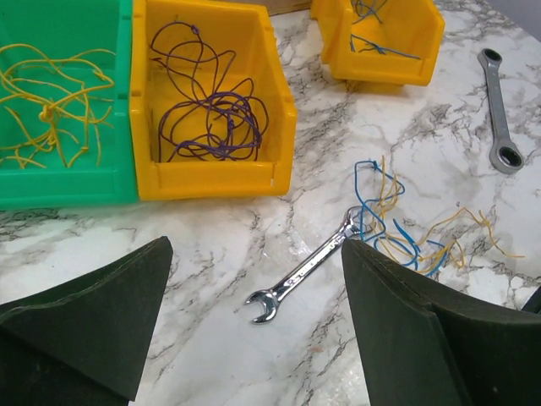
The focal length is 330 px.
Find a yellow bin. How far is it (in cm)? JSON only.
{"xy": [228, 25], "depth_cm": 31.4}
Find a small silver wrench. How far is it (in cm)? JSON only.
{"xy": [269, 298], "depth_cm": 26.1}
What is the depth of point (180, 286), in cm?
25.5
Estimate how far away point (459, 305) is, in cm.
7.6
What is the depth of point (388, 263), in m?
0.112
